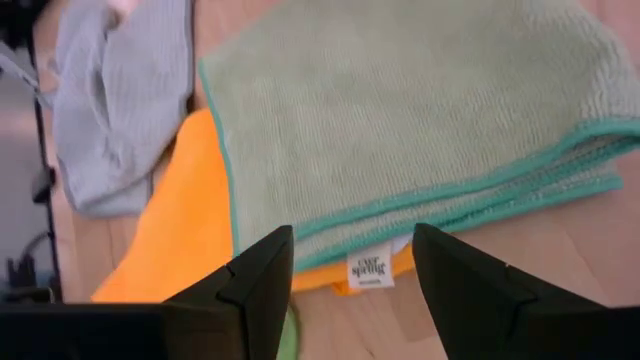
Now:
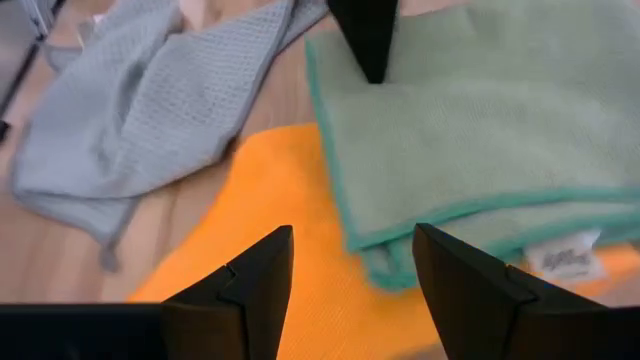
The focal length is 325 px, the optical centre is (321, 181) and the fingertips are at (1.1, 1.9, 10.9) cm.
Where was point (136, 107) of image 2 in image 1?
[111, 106]
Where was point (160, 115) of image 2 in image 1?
[131, 104]
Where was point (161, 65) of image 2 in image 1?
[112, 61]
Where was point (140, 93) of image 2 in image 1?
[107, 93]
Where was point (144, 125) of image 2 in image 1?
[124, 117]
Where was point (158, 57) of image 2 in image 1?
[107, 56]
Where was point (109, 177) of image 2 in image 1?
[122, 168]
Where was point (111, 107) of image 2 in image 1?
[97, 116]
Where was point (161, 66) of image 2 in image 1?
[113, 62]
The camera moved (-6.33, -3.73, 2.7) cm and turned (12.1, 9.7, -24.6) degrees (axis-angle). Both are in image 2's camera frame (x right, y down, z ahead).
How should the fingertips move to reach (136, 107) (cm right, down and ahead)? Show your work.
Match in image 1: (111, 106)
Lens distortion: small
Without the rotation = (111, 106) rotated by (-12.1, -9.7, 24.6) degrees = (82, 72)
Shift in x = 82 − 136 = -54 px
Pixels from centre = 82 − 321 = -239 px
Depth = (focal length × move right − pixels from centre × move ahead) ÷ shift = (325 × (-6.33) − (-239) × 2.7) ÷ (-54) = (-2057.25 − (-645.3)) ÷ (-54) = -1411.95 ÷ (-54) = 26.1 cm
Right of the camera ≈ -15.0 cm
Down from the camera ≈ -6.1 cm
From the fingertips = (right, down, depth) − fingertips = (-15.0, -6.1, 26.1) − (1.1, 1.9, 10.9) = (-16.1, -8.0, 15.2) cm
If I closed now, would that point be between the fingertips? no
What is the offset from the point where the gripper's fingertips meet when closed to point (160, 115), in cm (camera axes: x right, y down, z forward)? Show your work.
Match in image 1: (131, 104)
Lens distortion: small
Without the rotation = (131, 104) rotated by (-12.1, -9.7, 24.6) degrees = (103, 80)
Shift in x = 103 − 160 = -57 px
Pixels from centre = 103 − 321 = -218 px
Depth = (focal length × move right − pixels from centre × move ahead) ÷ shift = (325 × (-6.33) − (-218) × 2.7) ÷ (-57) = (-2057.25 − (-588.6)) ÷ (-57) = -1468.65 ÷ (-57) = 25.8 cm
Right of the camera = (x − centre x) × depth ÷ focal length = (160 − 321) × 25.8 ÷ 325 = -12.8 cm
Down from the camera = (y − centre y) × depth ÷ focal length = (115 − 181) × 25.8 ÷ 325 = -5.2 cm
From the fingertips = (right, down, depth) − fingertips = (-12.8, -5.2, 25.8) − (1.1, 1.9, 10.9) = (-13.9, -7.1, 14.9) cm
If I closed now, would that point be between the fingertips? no
